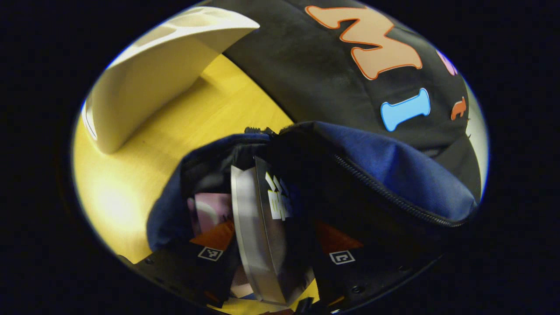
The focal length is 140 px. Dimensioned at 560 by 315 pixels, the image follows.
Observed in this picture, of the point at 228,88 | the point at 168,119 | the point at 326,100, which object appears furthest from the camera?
the point at 326,100

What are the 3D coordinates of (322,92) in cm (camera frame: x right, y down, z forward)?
(12.5, -23.3, 36.4)

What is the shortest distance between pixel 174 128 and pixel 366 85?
475 millimetres

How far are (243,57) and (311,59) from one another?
0.657ft

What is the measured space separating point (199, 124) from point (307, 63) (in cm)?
33.4

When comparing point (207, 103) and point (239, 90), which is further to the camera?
point (239, 90)

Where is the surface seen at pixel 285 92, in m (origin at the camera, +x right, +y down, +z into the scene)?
(0.015, -0.246, 0.398)

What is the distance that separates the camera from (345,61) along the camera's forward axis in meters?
0.261

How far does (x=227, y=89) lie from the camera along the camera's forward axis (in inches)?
10.49

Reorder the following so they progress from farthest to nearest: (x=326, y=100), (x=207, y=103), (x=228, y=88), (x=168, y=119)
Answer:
(x=326, y=100) → (x=228, y=88) → (x=207, y=103) → (x=168, y=119)

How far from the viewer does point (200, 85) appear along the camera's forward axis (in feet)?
0.668

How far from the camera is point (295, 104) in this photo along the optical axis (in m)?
0.427

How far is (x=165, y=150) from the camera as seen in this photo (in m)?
0.133

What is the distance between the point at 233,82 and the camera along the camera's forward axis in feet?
0.967

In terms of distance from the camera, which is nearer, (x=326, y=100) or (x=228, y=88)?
(x=228, y=88)

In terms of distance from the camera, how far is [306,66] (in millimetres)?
304

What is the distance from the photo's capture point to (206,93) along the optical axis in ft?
0.699

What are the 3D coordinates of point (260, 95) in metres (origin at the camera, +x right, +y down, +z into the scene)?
(-0.064, -0.227, 0.382)

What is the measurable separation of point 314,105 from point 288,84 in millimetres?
112

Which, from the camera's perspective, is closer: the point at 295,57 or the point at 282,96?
the point at 295,57

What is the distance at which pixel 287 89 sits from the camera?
0.385 metres

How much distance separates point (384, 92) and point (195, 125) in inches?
19.94

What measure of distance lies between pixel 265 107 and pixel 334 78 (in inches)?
8.89
